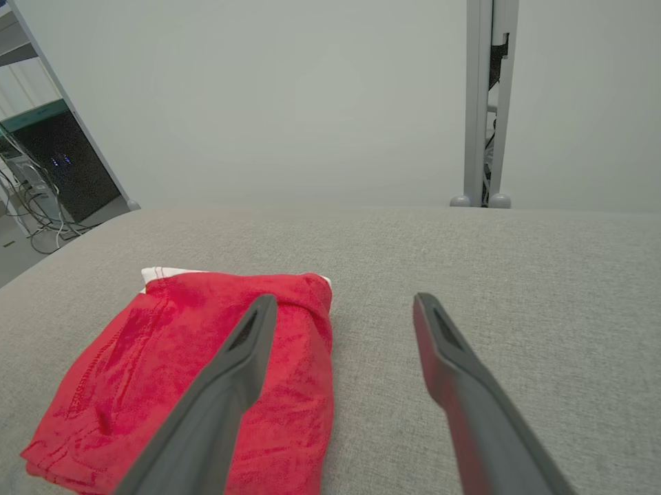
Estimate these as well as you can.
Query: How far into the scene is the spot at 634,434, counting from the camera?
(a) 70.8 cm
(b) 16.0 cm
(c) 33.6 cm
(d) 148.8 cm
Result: (b)
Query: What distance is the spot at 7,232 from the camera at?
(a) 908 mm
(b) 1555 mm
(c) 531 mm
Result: (b)
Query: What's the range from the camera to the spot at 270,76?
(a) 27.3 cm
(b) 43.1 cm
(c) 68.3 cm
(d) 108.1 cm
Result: (c)
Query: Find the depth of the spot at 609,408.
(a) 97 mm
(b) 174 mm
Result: (b)
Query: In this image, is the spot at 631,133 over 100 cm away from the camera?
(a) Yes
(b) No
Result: (b)
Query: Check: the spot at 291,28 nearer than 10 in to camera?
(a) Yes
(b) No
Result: (b)
